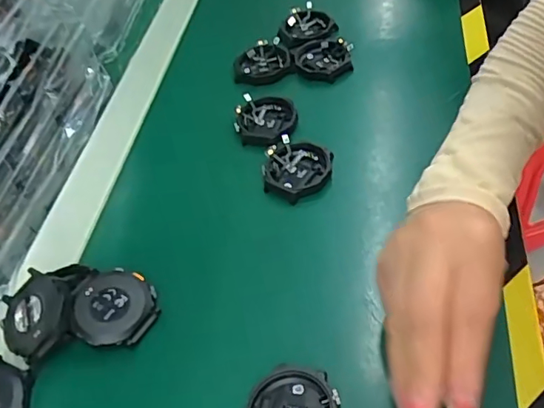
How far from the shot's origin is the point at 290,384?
0.287 meters

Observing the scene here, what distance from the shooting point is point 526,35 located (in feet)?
1.114

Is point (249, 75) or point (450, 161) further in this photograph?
point (249, 75)

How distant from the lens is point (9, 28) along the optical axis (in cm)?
42.0

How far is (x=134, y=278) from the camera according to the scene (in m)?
0.339

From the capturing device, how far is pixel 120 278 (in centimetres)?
33.7

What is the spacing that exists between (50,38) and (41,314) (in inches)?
9.29

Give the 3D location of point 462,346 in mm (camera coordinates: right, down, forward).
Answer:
(85, 63, 220)

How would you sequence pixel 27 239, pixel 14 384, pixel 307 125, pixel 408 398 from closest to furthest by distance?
pixel 408 398
pixel 14 384
pixel 27 239
pixel 307 125

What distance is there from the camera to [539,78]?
315 mm

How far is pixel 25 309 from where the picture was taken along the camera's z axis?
0.330 m

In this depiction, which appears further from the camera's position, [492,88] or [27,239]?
[27,239]

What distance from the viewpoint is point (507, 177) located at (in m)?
0.289

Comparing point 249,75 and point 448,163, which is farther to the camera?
point 249,75

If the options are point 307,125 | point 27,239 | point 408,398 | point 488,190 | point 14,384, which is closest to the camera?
point 408,398

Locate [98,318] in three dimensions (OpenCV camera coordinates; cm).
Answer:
(-10.4, 6.9, 32.2)

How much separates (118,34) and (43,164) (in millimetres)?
181

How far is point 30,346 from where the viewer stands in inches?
12.57

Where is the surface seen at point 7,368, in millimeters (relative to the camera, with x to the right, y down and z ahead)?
(-155, 97, 321)

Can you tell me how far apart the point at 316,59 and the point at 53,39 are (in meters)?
0.219

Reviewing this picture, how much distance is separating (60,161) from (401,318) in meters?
0.321

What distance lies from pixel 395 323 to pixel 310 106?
25.6cm

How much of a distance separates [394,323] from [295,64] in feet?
0.963
